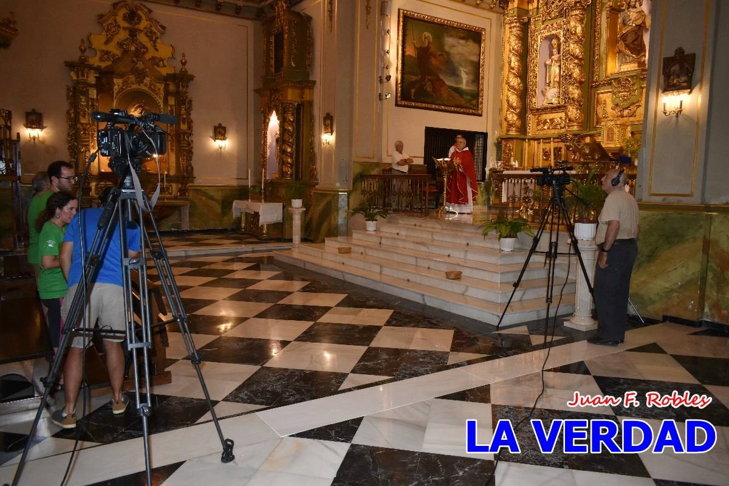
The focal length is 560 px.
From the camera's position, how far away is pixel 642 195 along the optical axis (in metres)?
6.18

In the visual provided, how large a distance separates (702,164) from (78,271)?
5.70 meters

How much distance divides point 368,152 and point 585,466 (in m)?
9.19

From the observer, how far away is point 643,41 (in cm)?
1170

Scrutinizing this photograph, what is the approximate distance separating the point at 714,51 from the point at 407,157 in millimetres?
6762

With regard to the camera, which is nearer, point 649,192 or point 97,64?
point 649,192

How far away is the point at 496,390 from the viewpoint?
3900mm

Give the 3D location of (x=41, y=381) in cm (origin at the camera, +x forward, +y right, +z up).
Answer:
(372, -216, -93)

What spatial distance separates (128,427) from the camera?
3289mm

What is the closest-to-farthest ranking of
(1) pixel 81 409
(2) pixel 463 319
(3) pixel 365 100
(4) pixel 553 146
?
(1) pixel 81 409
(2) pixel 463 319
(3) pixel 365 100
(4) pixel 553 146

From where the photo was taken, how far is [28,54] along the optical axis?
11336mm

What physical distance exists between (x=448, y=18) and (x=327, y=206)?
5.36 m

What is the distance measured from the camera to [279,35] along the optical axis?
12.6 metres

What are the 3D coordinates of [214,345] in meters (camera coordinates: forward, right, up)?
(4.90, -1.32, -0.91)

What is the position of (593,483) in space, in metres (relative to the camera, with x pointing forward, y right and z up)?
(2.71, 1.12, -1.17)

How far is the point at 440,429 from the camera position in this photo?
3.29 metres

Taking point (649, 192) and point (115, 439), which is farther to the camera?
point (649, 192)

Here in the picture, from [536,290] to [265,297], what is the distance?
3.24 m

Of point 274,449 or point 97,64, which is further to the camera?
point 97,64

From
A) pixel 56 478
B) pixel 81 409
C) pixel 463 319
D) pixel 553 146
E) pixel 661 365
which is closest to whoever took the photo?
pixel 56 478

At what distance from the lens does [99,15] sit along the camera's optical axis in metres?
12.0

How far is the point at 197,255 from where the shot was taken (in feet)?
33.6

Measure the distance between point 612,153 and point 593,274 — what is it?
7.25m
